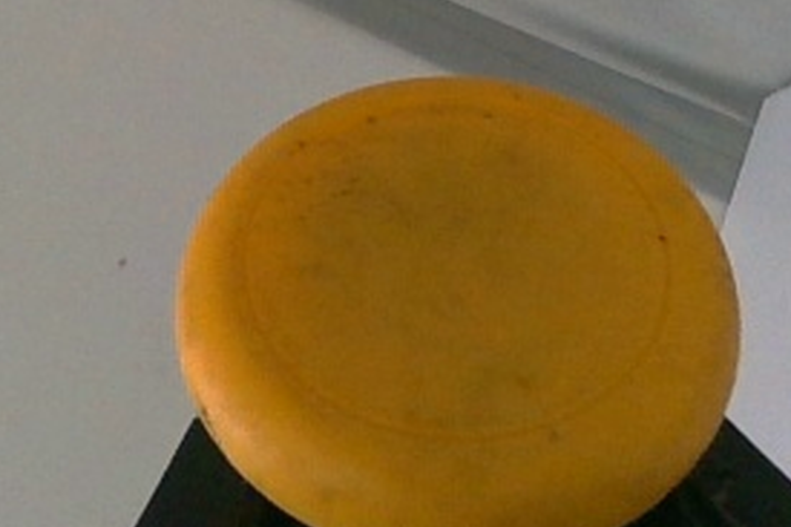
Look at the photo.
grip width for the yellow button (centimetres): 3.3
